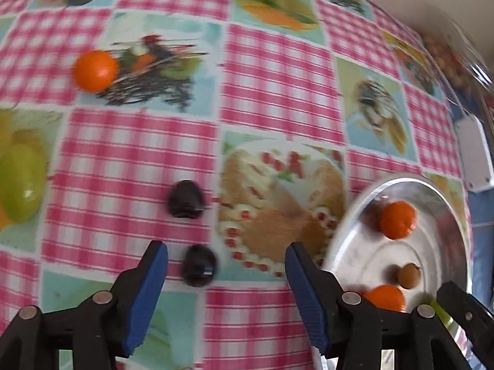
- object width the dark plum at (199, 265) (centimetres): 2.4
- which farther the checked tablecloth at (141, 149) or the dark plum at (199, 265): checked tablecloth
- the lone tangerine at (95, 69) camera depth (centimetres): 17.2
